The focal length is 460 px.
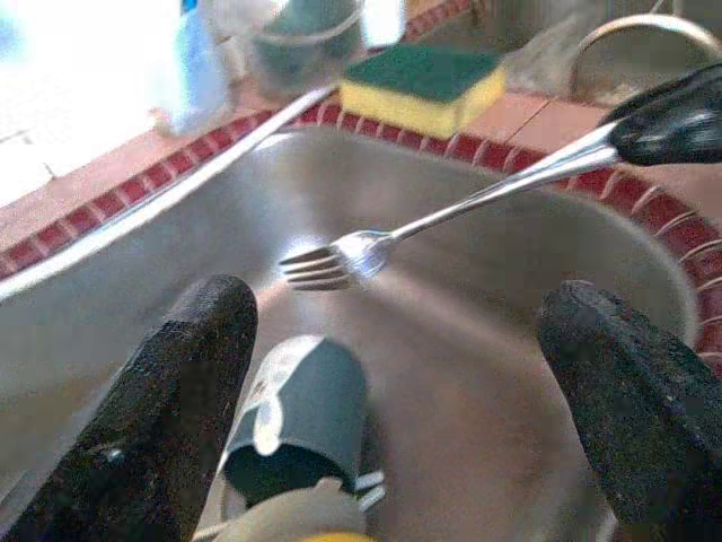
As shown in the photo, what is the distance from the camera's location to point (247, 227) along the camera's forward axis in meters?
0.37

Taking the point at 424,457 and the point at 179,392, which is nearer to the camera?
the point at 179,392

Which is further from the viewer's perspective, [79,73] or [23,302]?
[79,73]

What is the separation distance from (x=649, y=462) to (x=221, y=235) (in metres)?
0.33

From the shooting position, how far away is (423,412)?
0.32 metres

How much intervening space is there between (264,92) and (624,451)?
34.7 centimetres

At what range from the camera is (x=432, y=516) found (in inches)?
10.93

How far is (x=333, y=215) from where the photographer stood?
1.272 ft

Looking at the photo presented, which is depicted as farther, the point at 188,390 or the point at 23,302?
the point at 23,302

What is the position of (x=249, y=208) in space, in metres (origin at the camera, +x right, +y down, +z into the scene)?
(-0.090, -0.046, 0.362)

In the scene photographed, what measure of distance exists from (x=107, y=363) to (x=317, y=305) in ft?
0.54

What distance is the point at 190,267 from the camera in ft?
1.14

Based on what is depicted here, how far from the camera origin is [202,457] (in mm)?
76

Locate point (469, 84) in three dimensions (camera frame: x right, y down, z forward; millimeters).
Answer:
(66, -114, 286)

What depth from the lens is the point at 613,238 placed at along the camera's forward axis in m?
0.23

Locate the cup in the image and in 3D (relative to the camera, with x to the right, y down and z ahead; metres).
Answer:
[299, 412], at (-0.036, 0.081, 0.252)

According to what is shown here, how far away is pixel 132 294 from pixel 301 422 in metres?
0.16

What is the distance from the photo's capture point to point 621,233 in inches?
9.02
